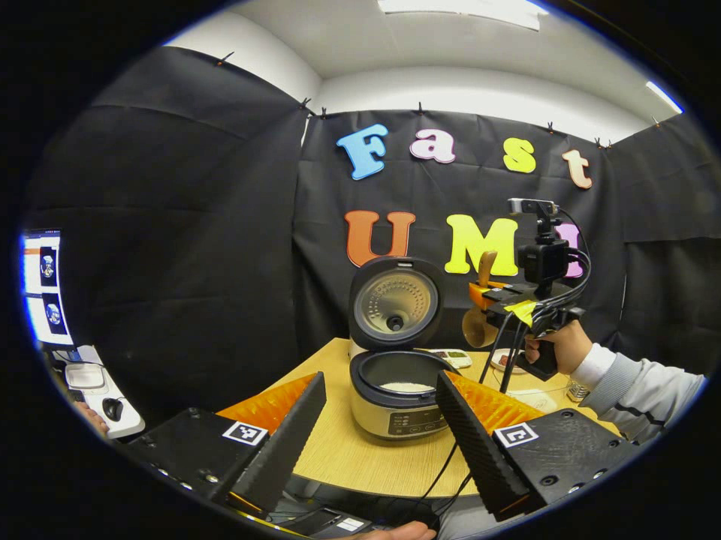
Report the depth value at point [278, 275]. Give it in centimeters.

97.9 centimeters

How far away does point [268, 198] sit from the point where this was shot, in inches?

36.1 inches

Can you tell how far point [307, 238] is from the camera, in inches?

40.6 inches

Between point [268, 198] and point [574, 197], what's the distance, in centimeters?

141.2 centimeters

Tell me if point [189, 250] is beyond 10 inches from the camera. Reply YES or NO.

YES

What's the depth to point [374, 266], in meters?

0.471 meters

